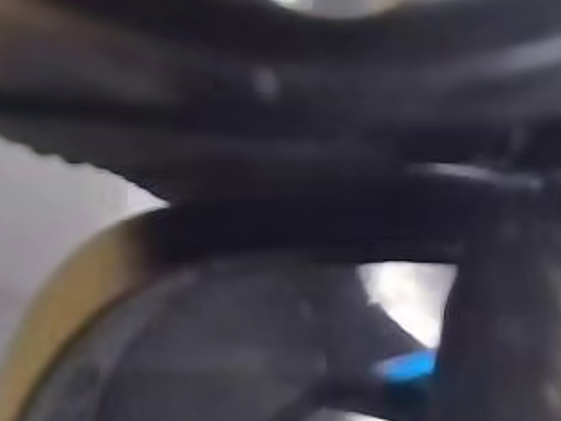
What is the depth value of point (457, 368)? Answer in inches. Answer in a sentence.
Point (457, 368) has a depth from the camera of 2.5in.
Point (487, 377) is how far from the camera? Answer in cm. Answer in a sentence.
From where the picture was taken, point (487, 377) is about 5.9cm away.
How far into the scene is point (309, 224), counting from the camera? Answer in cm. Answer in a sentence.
The depth of point (309, 224) is 6.6cm.
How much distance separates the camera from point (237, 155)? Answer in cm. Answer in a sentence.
The depth of point (237, 155) is 5.9cm.
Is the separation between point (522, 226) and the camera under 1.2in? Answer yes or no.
No.
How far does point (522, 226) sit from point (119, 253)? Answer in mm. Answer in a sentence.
The distance from point (119, 253) to point (522, 226) is 52mm.
